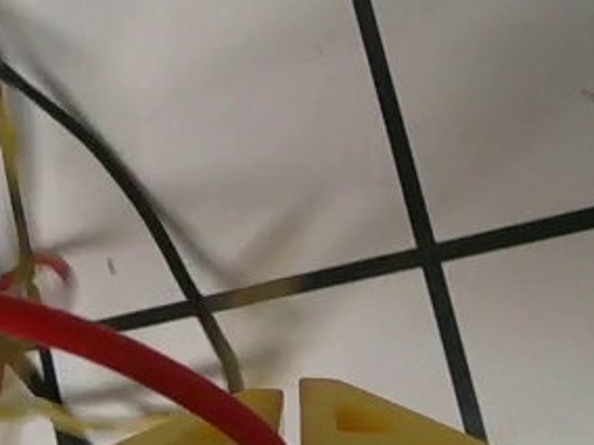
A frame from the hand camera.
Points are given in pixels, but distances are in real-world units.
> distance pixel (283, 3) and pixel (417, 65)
about 3.3 cm
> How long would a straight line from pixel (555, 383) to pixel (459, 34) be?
about 6.7 cm
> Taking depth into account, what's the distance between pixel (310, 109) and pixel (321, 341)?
about 4.8 cm
